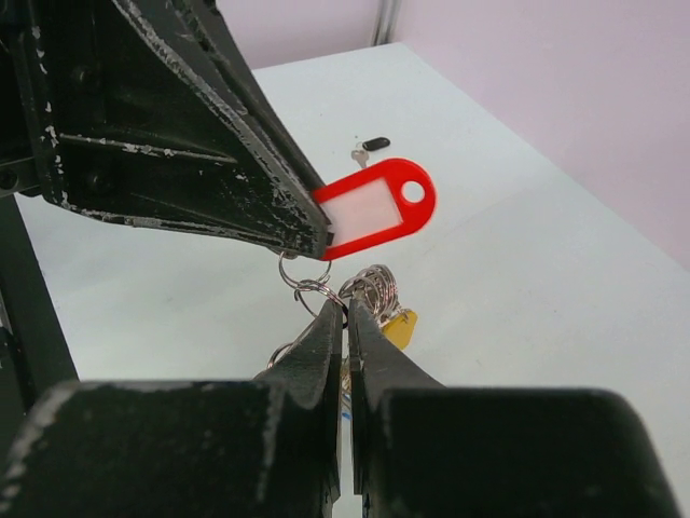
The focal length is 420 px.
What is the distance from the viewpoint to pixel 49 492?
0.097 ft

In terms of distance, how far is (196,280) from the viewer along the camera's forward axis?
1.466ft

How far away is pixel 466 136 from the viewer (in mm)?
683

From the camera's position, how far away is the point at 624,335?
1.618 ft

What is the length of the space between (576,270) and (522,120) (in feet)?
0.949

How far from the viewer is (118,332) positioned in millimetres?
400

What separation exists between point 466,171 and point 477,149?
6.2 centimetres

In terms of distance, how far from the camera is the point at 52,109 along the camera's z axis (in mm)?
116

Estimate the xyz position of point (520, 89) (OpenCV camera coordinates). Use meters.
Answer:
(0.276, -0.279, 0.677)

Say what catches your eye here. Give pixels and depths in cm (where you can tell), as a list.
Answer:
- small ring (307, 275)
- red tag (372, 210): 12.3 cm

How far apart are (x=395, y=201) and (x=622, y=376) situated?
468 millimetres

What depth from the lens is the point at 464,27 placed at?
2.340 ft

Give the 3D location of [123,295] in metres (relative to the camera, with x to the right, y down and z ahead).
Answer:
(-0.229, 0.034, 0.424)

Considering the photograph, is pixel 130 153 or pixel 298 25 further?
pixel 298 25

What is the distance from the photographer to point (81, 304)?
1.348ft

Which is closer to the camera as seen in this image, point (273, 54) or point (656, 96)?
point (656, 96)

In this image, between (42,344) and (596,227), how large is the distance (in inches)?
26.96

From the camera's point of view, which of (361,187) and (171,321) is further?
(171,321)
